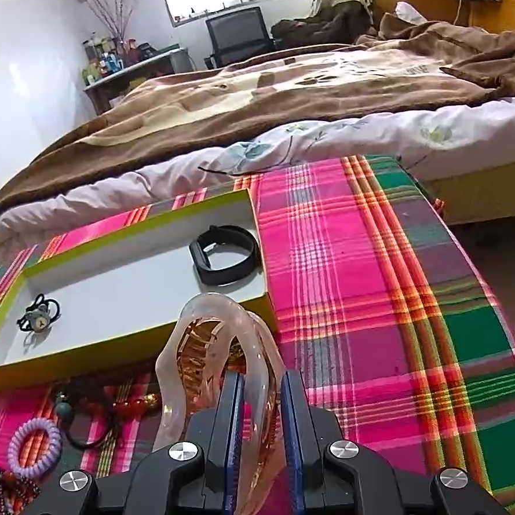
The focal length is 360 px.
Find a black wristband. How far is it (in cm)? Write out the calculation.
Position in the image: (221, 234)
Edge pixels: (194, 263), (257, 242)
Span in pixels = sqrt((257 - 194)^2 + (263 - 242)^2) = 66 px
Actual span: about 5.4 cm
Depth = focal length * actual span / span in pixels = 360 * 5.4 / 66 = 29.5 cm
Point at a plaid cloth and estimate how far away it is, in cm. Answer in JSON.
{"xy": [394, 333], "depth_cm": 20.8}
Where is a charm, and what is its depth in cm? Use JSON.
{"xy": [40, 314], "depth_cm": 29.0}
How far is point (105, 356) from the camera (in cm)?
23.1
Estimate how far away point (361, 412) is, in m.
0.18
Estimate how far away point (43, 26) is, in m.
1.60
